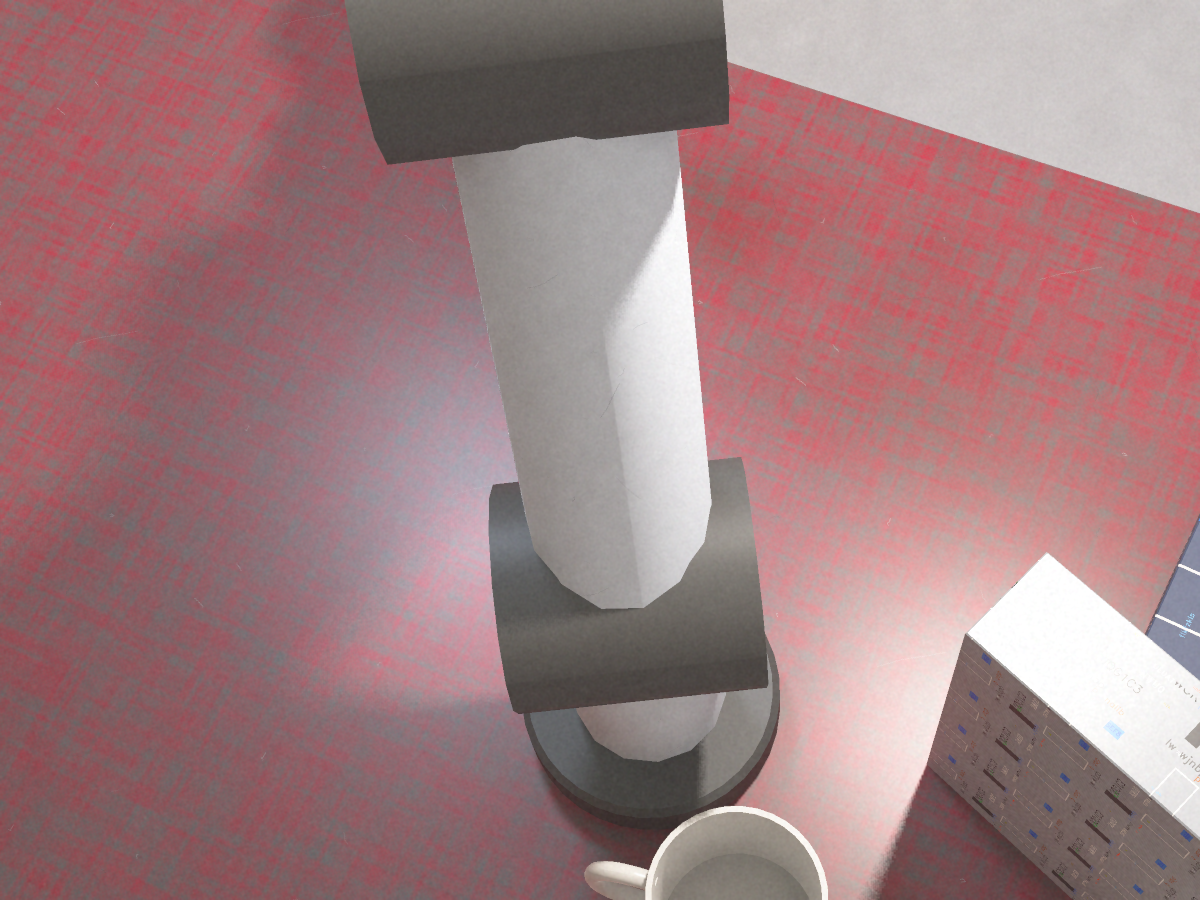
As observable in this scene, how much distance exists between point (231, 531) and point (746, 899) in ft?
1.25

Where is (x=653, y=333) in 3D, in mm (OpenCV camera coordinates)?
(21, -45, 691)

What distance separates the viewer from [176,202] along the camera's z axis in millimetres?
1202

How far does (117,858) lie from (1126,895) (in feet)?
1.80

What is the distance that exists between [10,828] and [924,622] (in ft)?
1.76

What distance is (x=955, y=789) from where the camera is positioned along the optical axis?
3.238ft

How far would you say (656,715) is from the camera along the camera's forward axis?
0.90m

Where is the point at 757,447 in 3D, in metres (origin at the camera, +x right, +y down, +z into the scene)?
(0.096, -0.002, 1.089)

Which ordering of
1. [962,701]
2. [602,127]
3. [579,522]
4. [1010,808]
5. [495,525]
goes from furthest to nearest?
[1010,808], [962,701], [495,525], [579,522], [602,127]

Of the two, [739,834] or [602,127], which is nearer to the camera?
[602,127]

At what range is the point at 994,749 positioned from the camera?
0.88 m

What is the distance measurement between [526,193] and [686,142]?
57.3 cm

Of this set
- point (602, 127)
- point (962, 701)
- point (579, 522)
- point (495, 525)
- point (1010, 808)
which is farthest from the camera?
point (1010, 808)

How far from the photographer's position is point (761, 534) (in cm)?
106.4

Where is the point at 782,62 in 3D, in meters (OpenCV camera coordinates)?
(0.226, -0.479, 2.218)

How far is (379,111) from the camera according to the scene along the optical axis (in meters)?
0.59

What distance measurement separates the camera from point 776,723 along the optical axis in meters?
0.99

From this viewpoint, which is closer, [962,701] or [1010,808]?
[962,701]

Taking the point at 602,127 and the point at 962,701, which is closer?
the point at 602,127

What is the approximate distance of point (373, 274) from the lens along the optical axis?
1164 millimetres

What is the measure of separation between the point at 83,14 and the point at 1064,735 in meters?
0.87

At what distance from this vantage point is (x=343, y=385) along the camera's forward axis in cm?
113.1

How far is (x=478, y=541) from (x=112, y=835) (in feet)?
0.88
